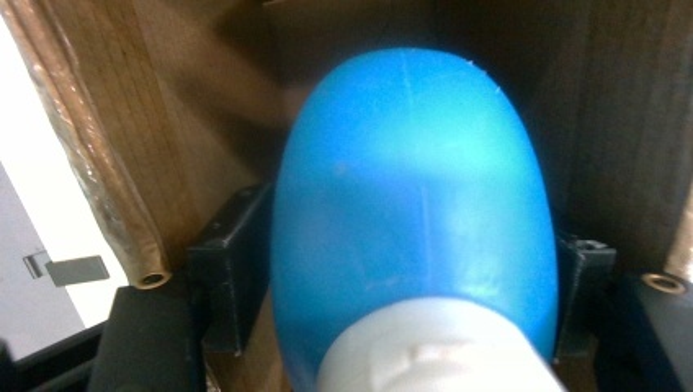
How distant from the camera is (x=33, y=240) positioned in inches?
11.47

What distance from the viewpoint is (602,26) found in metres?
0.064

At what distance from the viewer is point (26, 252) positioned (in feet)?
0.969

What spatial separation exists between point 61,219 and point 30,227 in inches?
2.15

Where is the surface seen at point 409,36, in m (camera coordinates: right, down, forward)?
(0.035, -0.089, 0.197)

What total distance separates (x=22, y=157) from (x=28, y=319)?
167mm

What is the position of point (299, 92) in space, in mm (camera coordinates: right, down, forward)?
(-27, -61, 207)

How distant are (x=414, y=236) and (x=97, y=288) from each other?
0.311 m

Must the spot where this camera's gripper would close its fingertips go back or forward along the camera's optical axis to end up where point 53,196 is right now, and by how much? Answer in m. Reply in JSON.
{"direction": "forward", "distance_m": 0.140}

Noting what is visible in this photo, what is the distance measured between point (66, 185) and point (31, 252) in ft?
0.314

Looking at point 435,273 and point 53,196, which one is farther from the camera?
point 53,196

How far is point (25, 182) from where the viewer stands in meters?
0.251

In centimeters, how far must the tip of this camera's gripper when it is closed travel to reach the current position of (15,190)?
28.7

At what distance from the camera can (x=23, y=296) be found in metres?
0.310

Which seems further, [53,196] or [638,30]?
[53,196]

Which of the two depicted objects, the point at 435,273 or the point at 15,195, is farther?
the point at 15,195

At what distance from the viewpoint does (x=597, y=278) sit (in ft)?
0.214

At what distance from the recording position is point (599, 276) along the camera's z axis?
6.5 cm

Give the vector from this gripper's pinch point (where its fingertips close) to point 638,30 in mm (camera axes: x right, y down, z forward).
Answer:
(38, -35, -56)

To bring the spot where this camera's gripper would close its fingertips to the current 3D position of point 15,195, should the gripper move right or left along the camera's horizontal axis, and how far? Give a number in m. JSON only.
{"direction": "left", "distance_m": 0.264}

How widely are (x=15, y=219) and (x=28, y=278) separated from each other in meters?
0.056

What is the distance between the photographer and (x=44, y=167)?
24.6 centimetres

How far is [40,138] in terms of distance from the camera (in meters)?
0.239

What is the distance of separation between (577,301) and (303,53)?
181 mm

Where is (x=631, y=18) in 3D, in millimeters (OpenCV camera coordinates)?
(47, -30, 59)
